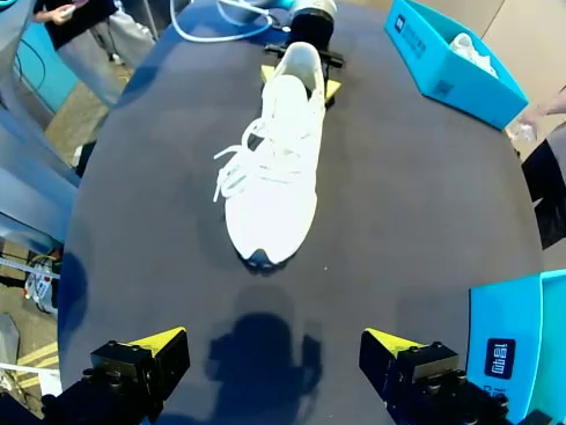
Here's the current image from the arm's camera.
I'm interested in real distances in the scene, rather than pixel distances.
- The spot at column 336, row 200 and the spot at column 131, row 229: distance? Round it.
- Roughly 28 cm.
- The spot at column 336, row 200 closer than 71 cm to the lens? Reply YES or NO.
- YES.
- Which sits further from the lens, the spot at column 387, row 127 or the spot at column 286, row 271?
- The spot at column 387, row 127 is further.
- How far back from the lens is the spot at column 242, row 199? Round it.
- Its depth is about 24 cm.
- How far from the camera would you say the spot at column 183, row 292 is? Round it.
- It's about 26 cm away.
